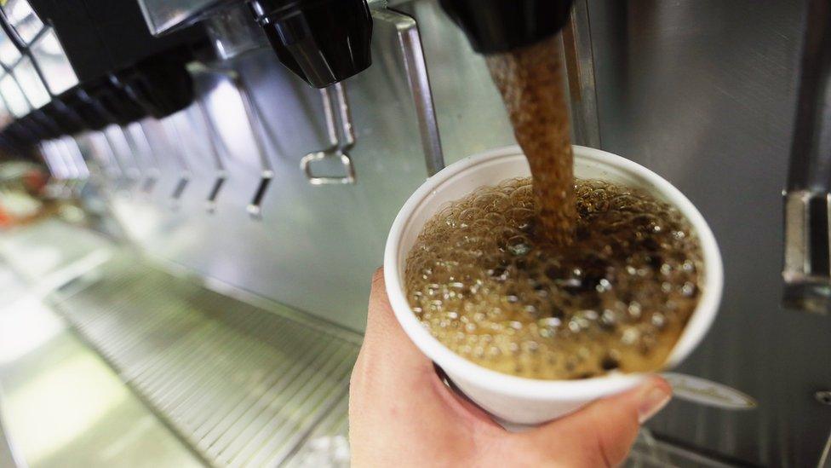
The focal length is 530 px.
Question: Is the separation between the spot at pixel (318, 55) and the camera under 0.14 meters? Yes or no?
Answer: No.

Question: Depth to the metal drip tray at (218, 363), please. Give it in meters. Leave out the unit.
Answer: 0.431

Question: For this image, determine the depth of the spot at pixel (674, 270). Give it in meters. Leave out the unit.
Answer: 0.148

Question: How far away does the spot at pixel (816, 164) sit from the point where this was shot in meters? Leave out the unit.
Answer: 0.187

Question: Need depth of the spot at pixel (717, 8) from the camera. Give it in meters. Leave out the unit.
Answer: 0.185

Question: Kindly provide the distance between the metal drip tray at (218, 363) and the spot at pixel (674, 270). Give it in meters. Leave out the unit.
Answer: 0.378

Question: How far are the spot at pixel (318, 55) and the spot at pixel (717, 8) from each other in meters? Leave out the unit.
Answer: 0.140

